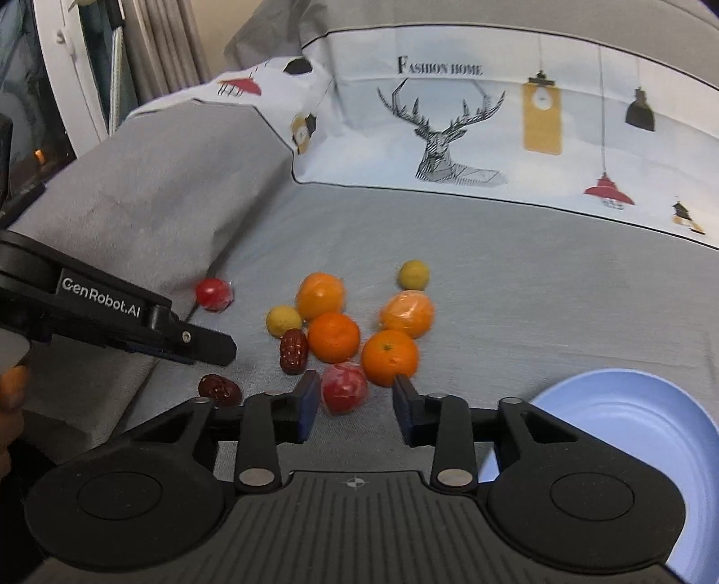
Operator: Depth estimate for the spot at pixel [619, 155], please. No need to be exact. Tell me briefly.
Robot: Looking through the camera, the spot at pixel [619, 155] is about 348 mm away.
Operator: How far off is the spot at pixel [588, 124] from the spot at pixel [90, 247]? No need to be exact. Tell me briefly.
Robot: Between the spot at pixel [90, 247] and the spot at pixel [588, 124], the distance is 617 mm.
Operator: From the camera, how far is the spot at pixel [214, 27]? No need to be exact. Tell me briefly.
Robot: Measured from the camera, the spot at pixel [214, 27] is 643 mm away.
